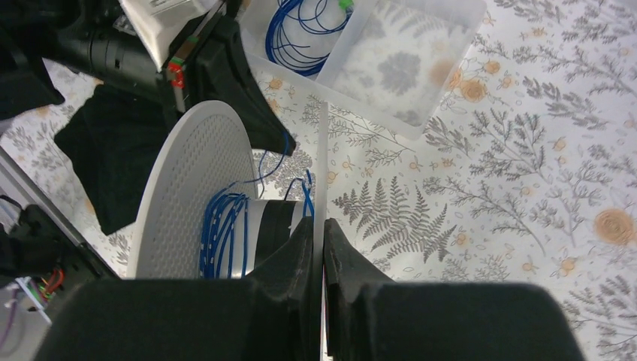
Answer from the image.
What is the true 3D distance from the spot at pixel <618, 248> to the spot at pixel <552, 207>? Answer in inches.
~3.0 in
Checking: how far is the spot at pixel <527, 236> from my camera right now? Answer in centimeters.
Roughly 38.2 cm from the viewpoint.
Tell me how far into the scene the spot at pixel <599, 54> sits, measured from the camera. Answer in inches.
It's 15.4 in away.
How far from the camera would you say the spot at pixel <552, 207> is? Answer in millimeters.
Looks like 380 mm.
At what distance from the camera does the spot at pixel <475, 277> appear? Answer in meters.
0.389 m or so.
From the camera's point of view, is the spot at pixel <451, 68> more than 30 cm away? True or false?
True.
